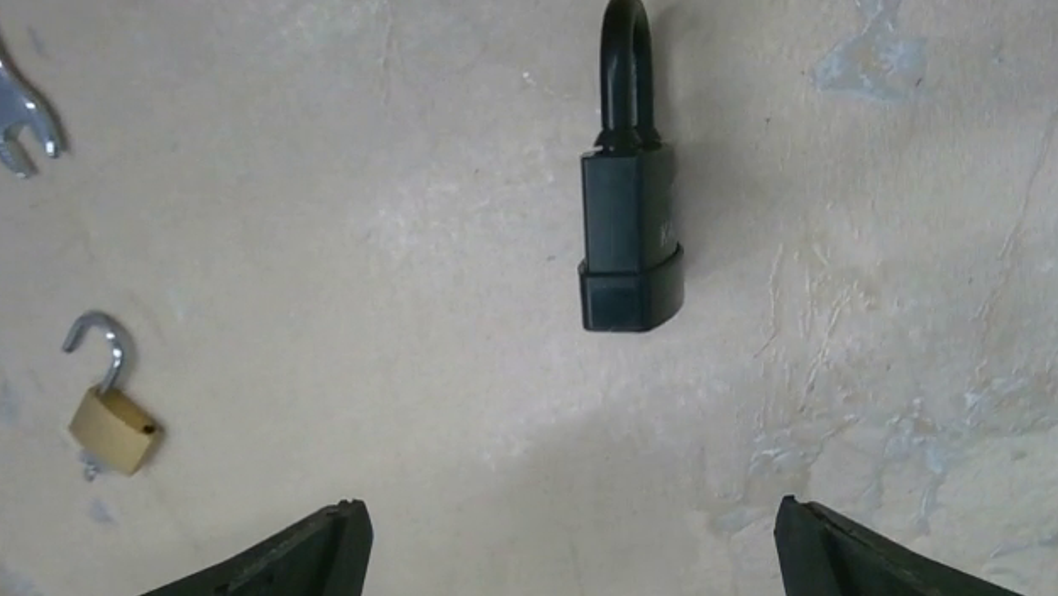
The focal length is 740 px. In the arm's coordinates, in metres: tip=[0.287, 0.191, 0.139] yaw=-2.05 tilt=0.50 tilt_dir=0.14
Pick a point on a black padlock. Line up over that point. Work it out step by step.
Black padlock: at (632, 275)
Where the gripper would land: (684, 316)
Offset right in the image: about -0.005 m
Offset up in the image: about 0.030 m
Image right, in the arm's axes = (cos(yaw), sin(yaw)) = (cos(-2.05), sin(-2.05)) = (-0.461, -0.887)
Image up, in the arm's axes = (-sin(yaw), cos(yaw)) = (0.887, -0.461)
Move = offset right * image right + offset up * image up = -0.005 * (-0.461, -0.887) + 0.030 * (0.887, -0.461) = (0.029, -0.009) m
Goal = tip + move = (0.287, 0.191) + (0.029, -0.009) = (0.316, 0.182) m
Distance to move = sqrt(0.029^2 + (-0.009)^2) = 0.030 m
Already lined up (within 0.02 m)? 0.030 >= 0.02, so no
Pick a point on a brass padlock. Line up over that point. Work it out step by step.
Brass padlock: at (114, 429)
Where the gripper would land: (684, 316)
Offset right in the image: about -0.259 m
Offset up in the image: about -0.075 m
Image right, in the arm's axes = (cos(yaw), sin(yaw)) = (cos(-2.05), sin(-2.05)) = (-0.461, -0.887)
Image up, in the arm's axes = (-sin(yaw), cos(yaw)) = (0.887, -0.461)
Move = offset right * image right + offset up * image up = -0.259 * (-0.461, -0.887) + (-0.075) * (0.887, -0.461) = (0.053, 0.264) m
Goal = tip + move = (0.287, 0.191) + (0.053, 0.264) = (0.340, 0.455) m
Distance to move = sqrt(0.053^2 + 0.264^2) = 0.269 m
Already lined up (within 0.02 m)? 0.269 >= 0.02, so no
